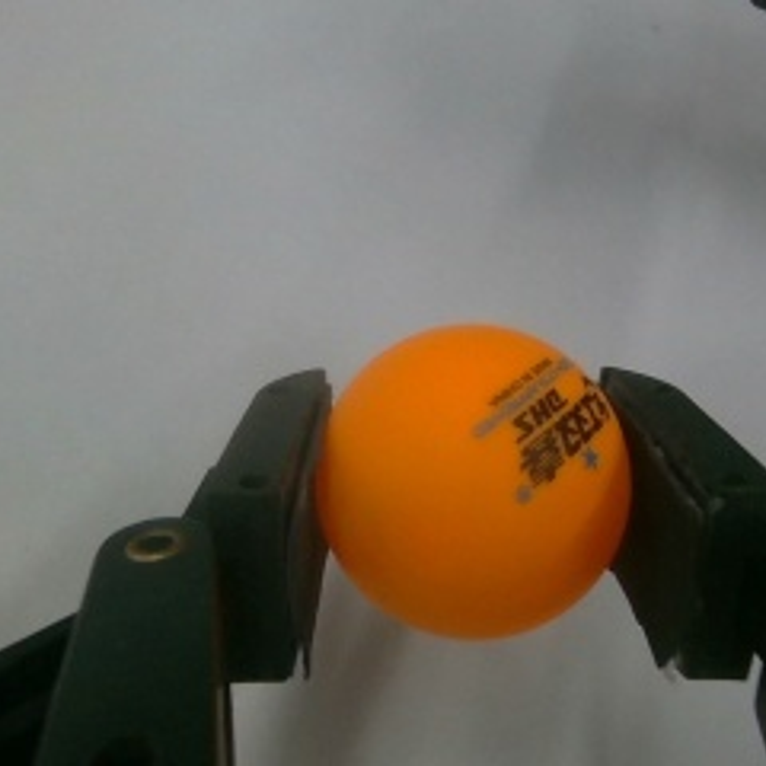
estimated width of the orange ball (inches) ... 1.3
